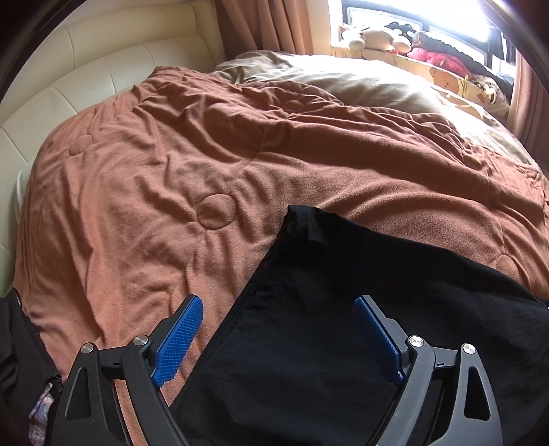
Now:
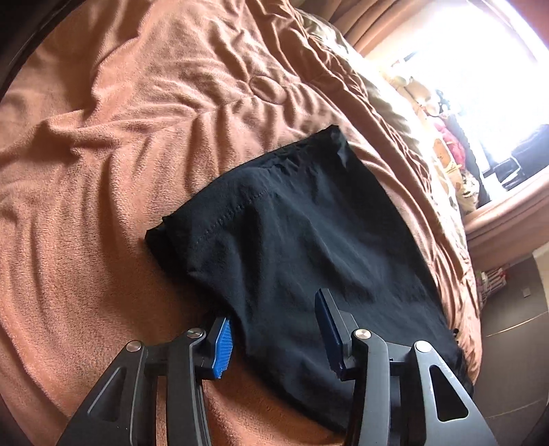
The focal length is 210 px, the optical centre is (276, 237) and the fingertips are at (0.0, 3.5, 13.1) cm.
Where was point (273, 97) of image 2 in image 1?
[223, 218]
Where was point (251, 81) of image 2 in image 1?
[198, 215]
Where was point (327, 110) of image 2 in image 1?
[281, 182]
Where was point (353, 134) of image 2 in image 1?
[327, 183]
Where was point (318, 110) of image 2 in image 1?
[274, 189]
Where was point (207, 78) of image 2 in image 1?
[162, 247]
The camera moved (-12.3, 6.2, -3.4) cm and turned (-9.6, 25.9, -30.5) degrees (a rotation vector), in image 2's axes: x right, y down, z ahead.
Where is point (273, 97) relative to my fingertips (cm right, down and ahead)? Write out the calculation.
In image 1: (223, 218)
Lens distortion: large, but it has little effect on this depth
Without the rotation = (223, 218) rotated by (9.6, -25.9, 30.5) degrees = (135, 112)
Disparity in x = 135 − 273 = -138 px
Pixels from centre = 135 − 276 = -141 px
Depth = (focal length × move right − pixels from centre × move ahead) / disparity = (210 × (-12.3) − (-141) × (-3.4)) / (-138) = (-2583 − 479.4) / (-138) = -3062.4 / (-138) = 22.2 cm
Right of the camera ≈ -0.4 cm
Down from the camera ≈ -17.6 cm
Offset = (right, down, depth) − fingertips = (-0.4, -17.6, 22.2) − (0.0, 3.5, 13.1) = (-0.4, -21.1, 9.1) cm
Is that point where the fingertips would close? no
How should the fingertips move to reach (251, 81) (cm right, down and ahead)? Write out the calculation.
In image 1: (198, 215)
Lens distortion: large, but it has little effect on this depth
Without the rotation = (198, 215) rotated by (9.6, -25.9, 30.5) degrees = (99, 83)
Disparity in x = 99 − 251 = -152 px
Pixels from centre = 99 − 276 = -177 px
Depth = (focal length × move right − pixels from centre × move ahead) / disparity = (210 × (-12.3) − (-177) × (-3.4)) / (-152) = (-2583 − 601.8) / (-152) = -3184.8 / (-152) = 21.0 cm
Right of the camera ≈ -3.1 cm
Down from the camera ≈ -19.7 cm
Offset = (right, down, depth) − fingertips = (-3.1, -19.7, 21.0) − (0.0, 3.5, 13.1) = (-3.1, -23.2, 7.9) cm
Is that point where the fingertips would close? no
